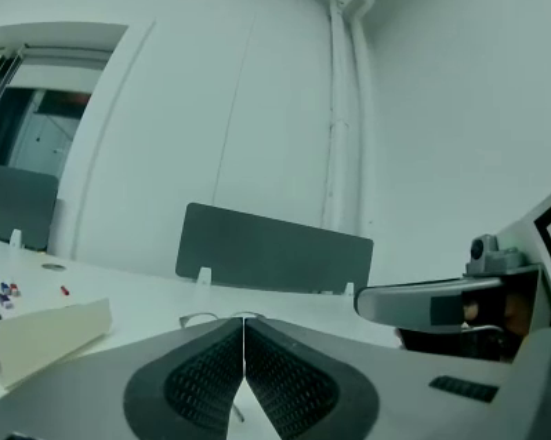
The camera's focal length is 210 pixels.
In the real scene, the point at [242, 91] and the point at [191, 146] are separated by 37.3 centimeters, point to point.
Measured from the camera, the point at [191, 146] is 74.9 centimeters away.
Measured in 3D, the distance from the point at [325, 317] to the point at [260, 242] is 32.2 centimeters.
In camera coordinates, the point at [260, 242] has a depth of 71.5 centimeters.
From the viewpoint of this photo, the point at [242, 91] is 86.2 centimeters away.
